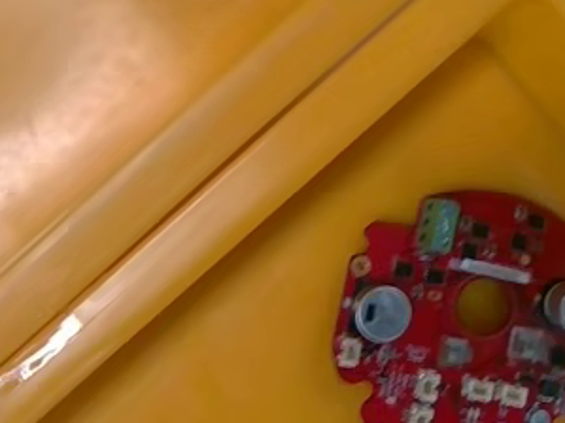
[request] If told to leave out the narrower object, which of the round red circuit board at (433, 384) or the round component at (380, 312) would you keep?
[reply] The round red circuit board
[request] Suppose the round red circuit board at (433, 384) and a cup placed at the exact middle of the image trade positions. Which way does the cup travel, left or right?
[reply] Right
[request] To look directly at the round component, should a person sharing the camera's viewpoint turn right or left?
[reply] Right
